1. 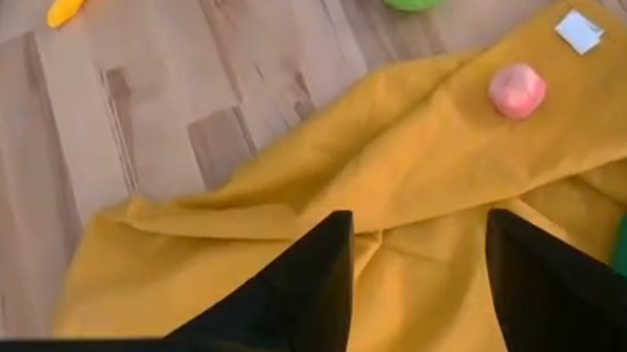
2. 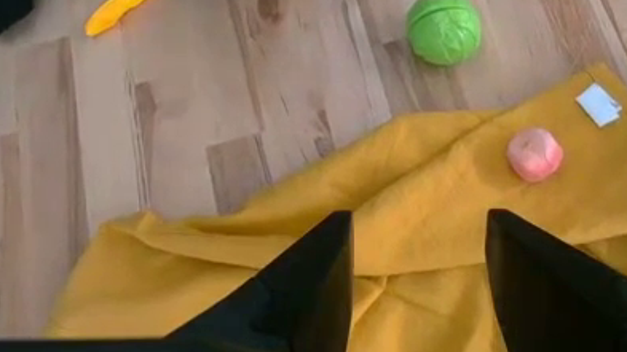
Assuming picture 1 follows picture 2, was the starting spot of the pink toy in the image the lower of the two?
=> yes
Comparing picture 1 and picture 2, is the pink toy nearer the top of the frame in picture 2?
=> no
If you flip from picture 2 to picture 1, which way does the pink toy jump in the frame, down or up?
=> up
